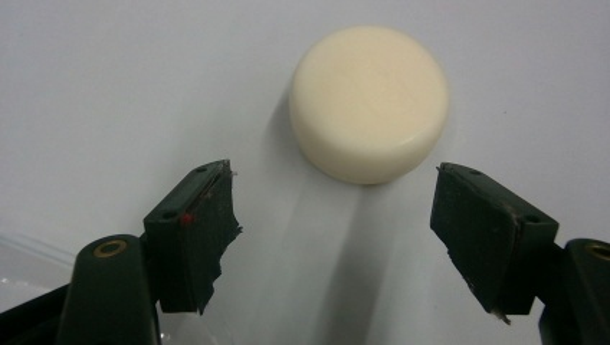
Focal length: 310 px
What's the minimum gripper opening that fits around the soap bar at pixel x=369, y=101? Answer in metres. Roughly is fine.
About 0.06 m.
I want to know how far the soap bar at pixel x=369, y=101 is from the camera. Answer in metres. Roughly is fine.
That's 0.12 m.
